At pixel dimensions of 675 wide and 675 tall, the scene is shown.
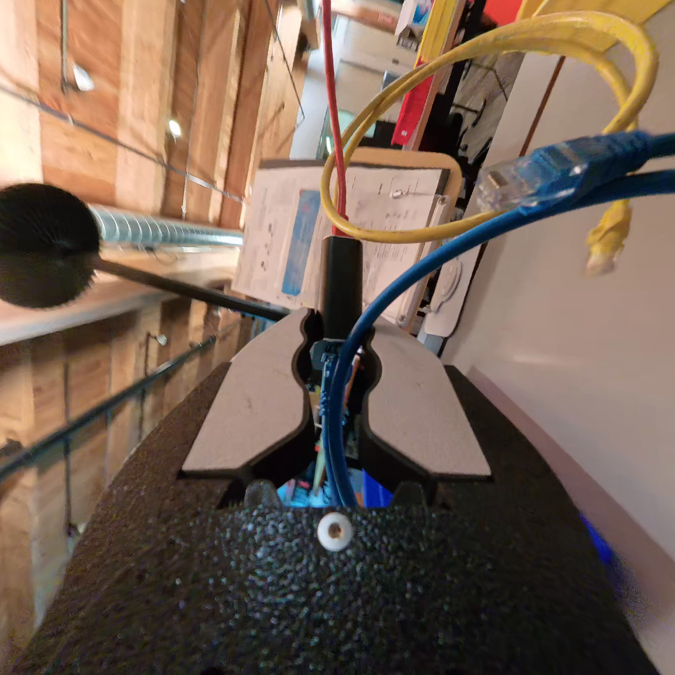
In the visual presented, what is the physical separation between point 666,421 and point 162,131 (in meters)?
3.94

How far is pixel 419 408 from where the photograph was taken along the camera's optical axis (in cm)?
7.7

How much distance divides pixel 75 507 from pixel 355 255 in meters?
5.28

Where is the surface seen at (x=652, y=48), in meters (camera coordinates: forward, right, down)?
(0.102, 0.113, -0.104)

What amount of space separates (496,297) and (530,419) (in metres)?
0.19

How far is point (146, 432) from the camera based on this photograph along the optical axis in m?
4.77

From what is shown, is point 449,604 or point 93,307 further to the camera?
point 93,307

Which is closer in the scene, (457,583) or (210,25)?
(457,583)

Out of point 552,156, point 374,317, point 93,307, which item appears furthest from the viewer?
point 93,307

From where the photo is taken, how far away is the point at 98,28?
2.35 meters

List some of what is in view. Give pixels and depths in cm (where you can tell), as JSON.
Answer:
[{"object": "looped yellow cord", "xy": [401, 88]}, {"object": "blue cord", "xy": [401, 284]}, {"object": "red cord", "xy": [334, 109]}, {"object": "small black switch", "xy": [342, 284], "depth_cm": 13.1}, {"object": "blue plug", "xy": [529, 175], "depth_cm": 7.5}, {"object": "yellow plug", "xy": [606, 241], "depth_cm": 14.4}]

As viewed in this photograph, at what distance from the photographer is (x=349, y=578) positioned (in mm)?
44

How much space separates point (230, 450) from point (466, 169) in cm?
224.8

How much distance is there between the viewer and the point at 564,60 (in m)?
0.41

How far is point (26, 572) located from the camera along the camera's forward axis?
9.367 ft

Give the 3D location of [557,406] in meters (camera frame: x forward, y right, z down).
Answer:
(0.257, 0.200, 0.063)

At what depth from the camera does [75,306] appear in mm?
2088

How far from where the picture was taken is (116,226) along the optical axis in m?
2.08
